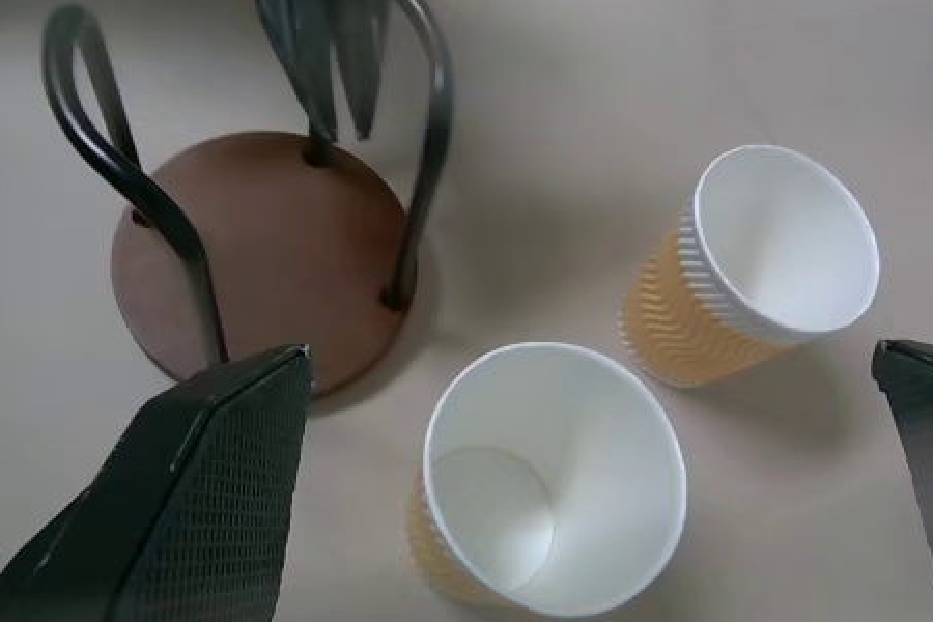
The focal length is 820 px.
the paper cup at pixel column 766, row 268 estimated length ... 9.9 cm
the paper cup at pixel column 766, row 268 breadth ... 6.9 cm
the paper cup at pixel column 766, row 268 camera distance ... 33.2 cm
